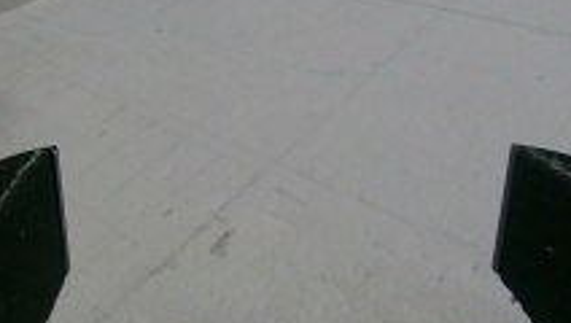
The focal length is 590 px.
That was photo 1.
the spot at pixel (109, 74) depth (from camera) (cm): 26.9
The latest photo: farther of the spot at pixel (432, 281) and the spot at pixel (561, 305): spot at pixel (432, 281)
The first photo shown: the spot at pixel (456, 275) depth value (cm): 16.6
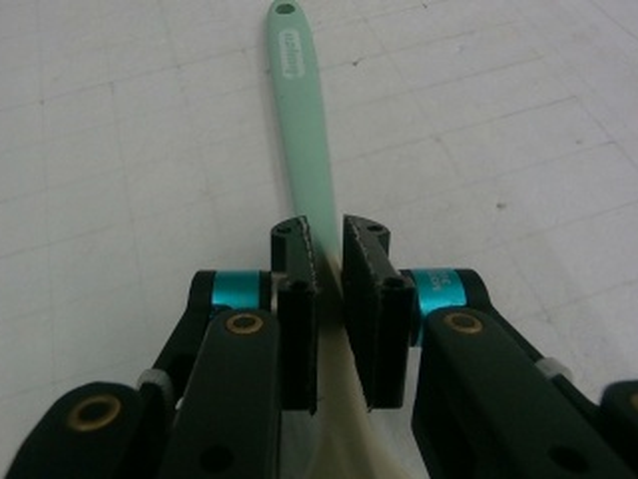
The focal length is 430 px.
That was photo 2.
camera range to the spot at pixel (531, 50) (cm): 15.3
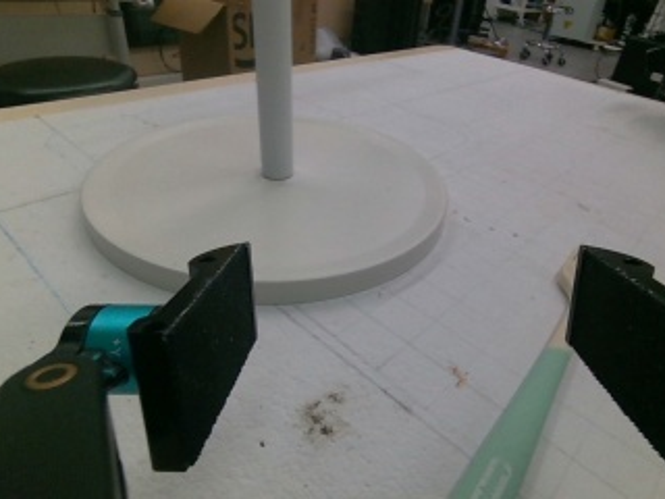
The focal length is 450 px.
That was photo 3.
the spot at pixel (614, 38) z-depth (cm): 404.0
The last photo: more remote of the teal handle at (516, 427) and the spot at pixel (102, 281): spot at pixel (102, 281)
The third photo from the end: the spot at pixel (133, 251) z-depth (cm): 18.4
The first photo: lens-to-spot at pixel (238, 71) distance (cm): 25.8
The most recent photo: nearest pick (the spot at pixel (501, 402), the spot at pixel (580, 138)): spot at pixel (501, 402)
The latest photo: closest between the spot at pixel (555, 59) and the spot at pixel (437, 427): spot at pixel (437, 427)
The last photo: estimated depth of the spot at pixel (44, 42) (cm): 167.1
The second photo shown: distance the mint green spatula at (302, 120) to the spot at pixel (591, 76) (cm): 9.5
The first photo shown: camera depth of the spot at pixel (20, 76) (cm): 27.8
